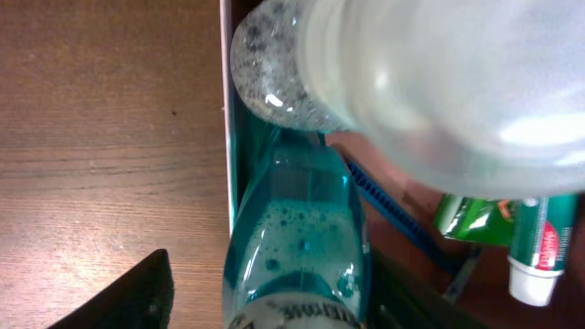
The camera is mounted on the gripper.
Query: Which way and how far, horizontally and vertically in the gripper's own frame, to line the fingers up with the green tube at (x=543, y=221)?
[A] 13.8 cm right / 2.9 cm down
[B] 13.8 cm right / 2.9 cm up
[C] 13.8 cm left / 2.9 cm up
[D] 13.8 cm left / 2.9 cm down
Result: [A]
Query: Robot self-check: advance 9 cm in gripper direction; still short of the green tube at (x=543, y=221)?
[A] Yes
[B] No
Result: [B]
